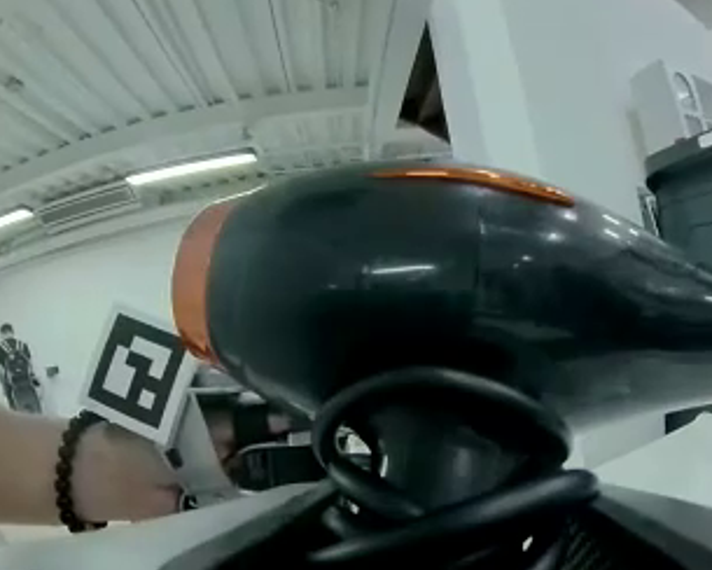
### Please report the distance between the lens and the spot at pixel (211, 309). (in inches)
4.3 inches.

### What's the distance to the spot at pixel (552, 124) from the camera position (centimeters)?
58.9 centimeters.

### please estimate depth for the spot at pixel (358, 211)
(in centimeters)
8.8 centimeters.

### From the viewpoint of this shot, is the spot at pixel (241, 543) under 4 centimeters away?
No.

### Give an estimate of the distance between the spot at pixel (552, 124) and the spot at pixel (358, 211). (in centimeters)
69.0 centimeters.

